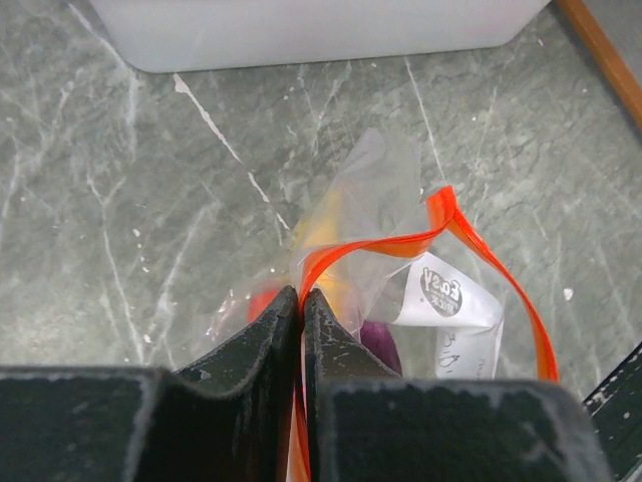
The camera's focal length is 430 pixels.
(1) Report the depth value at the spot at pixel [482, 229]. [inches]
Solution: 15.1 in
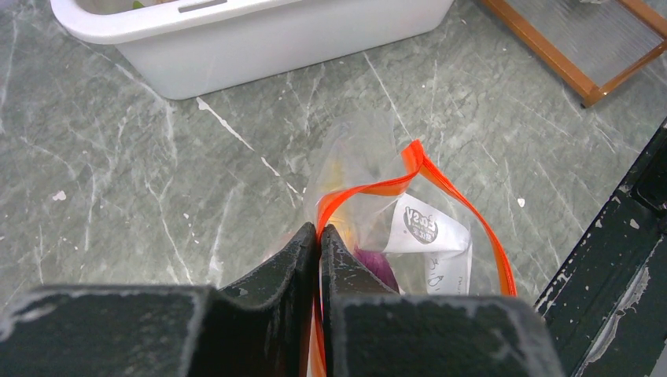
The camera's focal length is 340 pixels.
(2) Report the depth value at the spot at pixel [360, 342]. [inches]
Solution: 1.2 in
